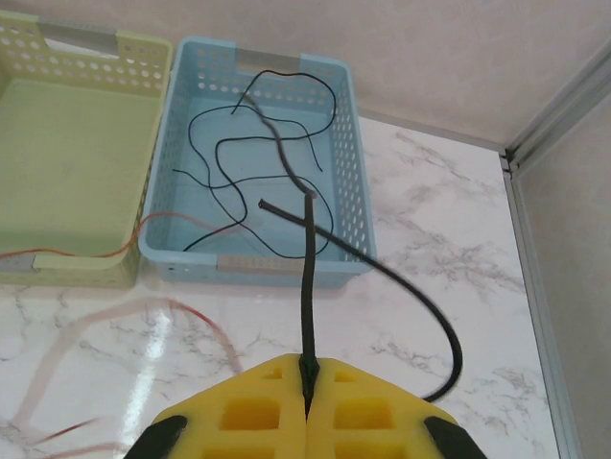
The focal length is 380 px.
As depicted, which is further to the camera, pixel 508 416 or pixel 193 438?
pixel 508 416

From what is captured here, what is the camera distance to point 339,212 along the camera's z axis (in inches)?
17.83

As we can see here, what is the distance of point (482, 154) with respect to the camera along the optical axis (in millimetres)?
583

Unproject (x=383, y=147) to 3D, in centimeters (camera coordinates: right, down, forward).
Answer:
(11.1, -11.7, 54.3)

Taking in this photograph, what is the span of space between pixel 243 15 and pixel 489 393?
1.761 feet

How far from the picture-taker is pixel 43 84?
0.466m

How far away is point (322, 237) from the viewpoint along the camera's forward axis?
44.0 cm

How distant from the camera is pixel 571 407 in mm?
415

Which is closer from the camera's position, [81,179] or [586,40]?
[81,179]

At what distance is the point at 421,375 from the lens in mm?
389

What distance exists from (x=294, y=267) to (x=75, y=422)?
0.726ft

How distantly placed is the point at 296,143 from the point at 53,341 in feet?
1.142

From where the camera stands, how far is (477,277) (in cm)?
46.5

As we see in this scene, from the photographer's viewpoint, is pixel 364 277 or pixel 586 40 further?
pixel 586 40

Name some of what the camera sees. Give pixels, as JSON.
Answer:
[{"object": "black cable", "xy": [310, 277]}]

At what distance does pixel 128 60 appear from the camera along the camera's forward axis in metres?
0.452

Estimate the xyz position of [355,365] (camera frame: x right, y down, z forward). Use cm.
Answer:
(5.0, 13.7, 38.0)

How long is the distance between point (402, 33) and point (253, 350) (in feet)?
1.407
